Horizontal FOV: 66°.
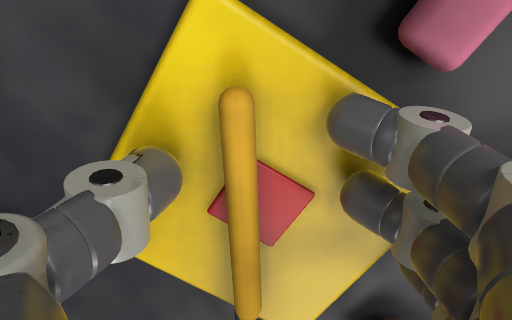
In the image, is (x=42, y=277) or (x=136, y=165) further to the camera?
(x=136, y=165)

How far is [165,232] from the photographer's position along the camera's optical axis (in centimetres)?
18.5

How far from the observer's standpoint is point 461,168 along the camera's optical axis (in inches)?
3.87

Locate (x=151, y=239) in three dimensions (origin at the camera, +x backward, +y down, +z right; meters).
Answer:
(-0.187, 0.038, -0.050)

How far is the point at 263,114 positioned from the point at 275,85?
1.3 centimetres

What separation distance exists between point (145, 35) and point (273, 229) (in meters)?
0.097

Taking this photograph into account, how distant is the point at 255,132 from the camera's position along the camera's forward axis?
0.147 metres

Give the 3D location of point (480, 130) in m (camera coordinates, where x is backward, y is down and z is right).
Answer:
(-0.160, -0.012, 0.091)

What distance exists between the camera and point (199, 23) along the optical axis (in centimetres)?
14.0

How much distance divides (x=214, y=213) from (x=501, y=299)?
0.126 m

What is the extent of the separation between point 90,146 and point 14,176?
4.3cm

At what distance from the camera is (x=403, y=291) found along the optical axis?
0.666 ft

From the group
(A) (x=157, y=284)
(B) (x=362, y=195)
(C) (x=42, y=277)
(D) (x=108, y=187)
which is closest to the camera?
(C) (x=42, y=277)

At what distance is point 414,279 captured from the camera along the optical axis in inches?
6.26

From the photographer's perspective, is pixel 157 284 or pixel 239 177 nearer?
pixel 239 177

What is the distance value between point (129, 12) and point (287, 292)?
14.6 cm

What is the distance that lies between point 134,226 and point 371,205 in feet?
0.270

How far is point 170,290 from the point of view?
21.3 centimetres

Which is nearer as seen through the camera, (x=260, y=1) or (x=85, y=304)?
(x=260, y=1)

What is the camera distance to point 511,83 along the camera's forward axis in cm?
15.0

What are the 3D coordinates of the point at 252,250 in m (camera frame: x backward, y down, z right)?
(-0.166, 0.038, -0.001)

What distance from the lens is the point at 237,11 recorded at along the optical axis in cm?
13.7

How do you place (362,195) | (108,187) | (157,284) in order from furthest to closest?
1. (157,284)
2. (362,195)
3. (108,187)
